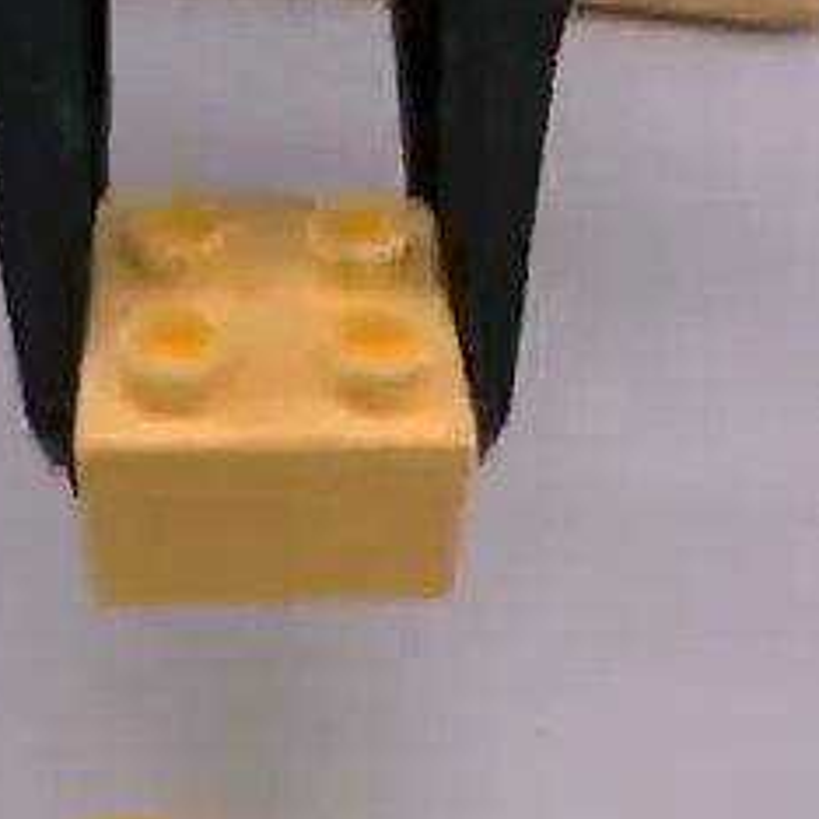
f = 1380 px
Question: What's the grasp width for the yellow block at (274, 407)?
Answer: Looks like 1.2 inches.

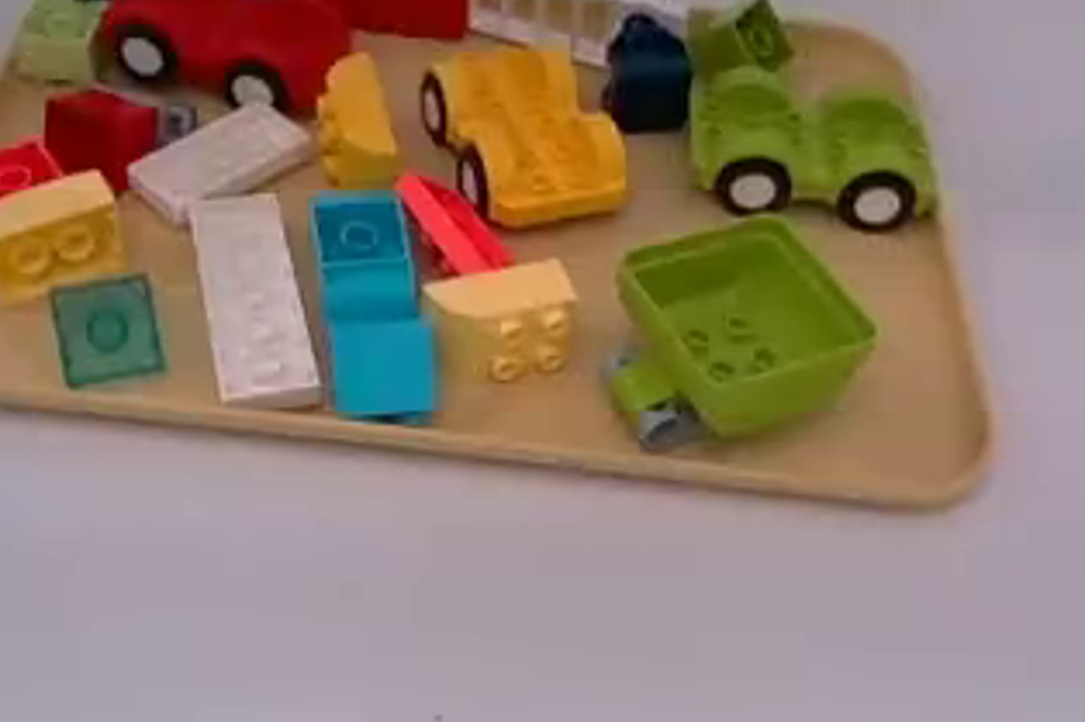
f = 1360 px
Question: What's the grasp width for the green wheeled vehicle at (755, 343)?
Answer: Looks like 3.2 inches.

